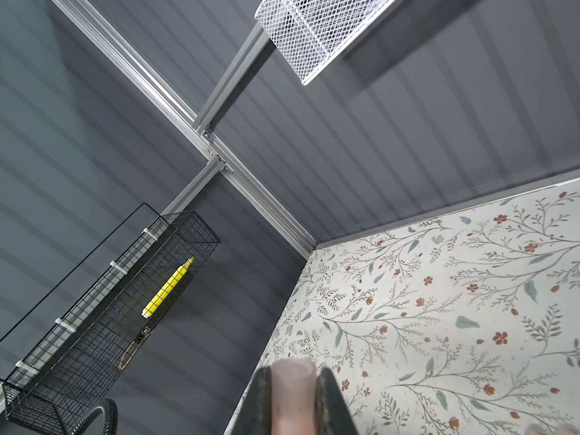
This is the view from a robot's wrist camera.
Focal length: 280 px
Comparing point <411, 303> with point <173, 99>, the nearer to the camera is point <411, 303>.
Along the camera's viewing axis, point <331, 341> is 54.2 cm out.
Comparing how far point <475, 384> and point <21, 31> are from the camera, the farther is point <21, 31>.
The estimated depth of point <207, 291> from the camera is 69.9 cm.
In camera coordinates, point <153, 34> has a depth of 64.7 cm.
Measured in 3D, the distance from point <153, 34> to point <331, 341> is 72.9 cm.
Point <411, 303> lies at a distance from point <475, 384> of about 15.3 cm.
